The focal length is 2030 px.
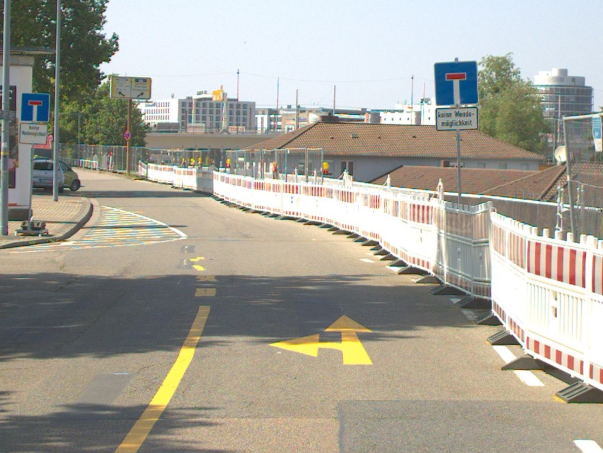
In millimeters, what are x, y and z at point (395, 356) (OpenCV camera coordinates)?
(785, 1076, 16926)

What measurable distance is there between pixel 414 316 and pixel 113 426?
8548 millimetres

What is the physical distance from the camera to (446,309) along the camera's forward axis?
2187cm

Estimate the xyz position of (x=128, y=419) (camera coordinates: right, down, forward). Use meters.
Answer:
(-1.10, 1.22, 12.95)

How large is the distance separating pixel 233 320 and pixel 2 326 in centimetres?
233

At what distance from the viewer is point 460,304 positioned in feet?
74.9

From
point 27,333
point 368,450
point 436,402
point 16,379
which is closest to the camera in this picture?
point 368,450

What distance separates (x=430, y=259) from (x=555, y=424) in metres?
15.8

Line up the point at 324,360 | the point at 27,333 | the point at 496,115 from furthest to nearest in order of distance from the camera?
1. the point at 496,115
2. the point at 27,333
3. the point at 324,360

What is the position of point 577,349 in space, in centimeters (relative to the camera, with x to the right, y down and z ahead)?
(199, 88, 1458)

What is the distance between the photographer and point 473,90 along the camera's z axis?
91.1 ft

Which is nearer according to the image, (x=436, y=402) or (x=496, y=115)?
(x=436, y=402)

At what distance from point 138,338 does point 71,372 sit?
2861 millimetres

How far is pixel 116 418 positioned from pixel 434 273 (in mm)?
15708

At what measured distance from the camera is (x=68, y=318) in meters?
21.1

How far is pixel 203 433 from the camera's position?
477 inches

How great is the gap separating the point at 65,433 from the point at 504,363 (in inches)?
203

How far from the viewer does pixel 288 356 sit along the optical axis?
1693 cm

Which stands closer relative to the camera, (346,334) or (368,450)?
(368,450)

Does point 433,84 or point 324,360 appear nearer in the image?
point 324,360

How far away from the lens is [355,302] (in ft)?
75.2

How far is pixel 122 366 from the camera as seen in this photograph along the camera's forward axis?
16.4 metres

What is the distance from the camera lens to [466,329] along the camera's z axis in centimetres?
1959
